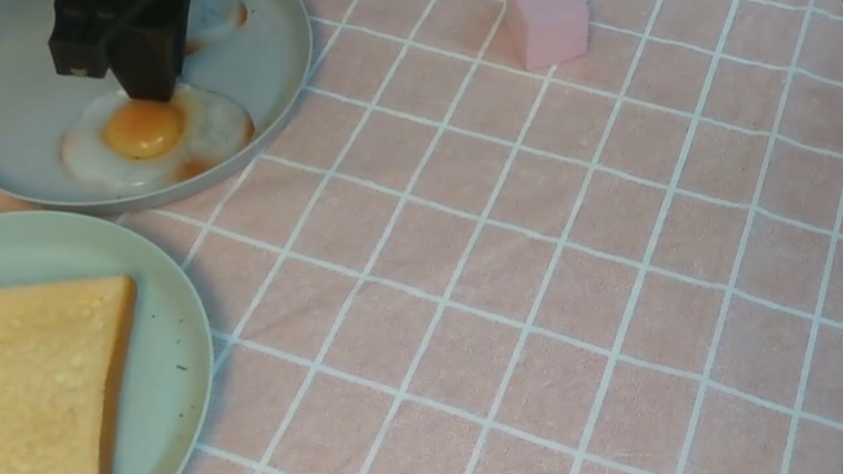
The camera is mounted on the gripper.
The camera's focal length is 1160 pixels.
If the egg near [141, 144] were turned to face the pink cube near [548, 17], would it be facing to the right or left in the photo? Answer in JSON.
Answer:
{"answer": "right"}
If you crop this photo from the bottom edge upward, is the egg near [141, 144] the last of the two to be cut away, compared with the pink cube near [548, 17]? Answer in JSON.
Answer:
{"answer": "no"}
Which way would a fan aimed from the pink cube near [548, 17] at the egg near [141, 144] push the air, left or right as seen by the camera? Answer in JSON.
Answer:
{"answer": "left"}
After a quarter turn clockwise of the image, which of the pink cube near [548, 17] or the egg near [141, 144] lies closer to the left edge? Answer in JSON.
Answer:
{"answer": "the egg"}
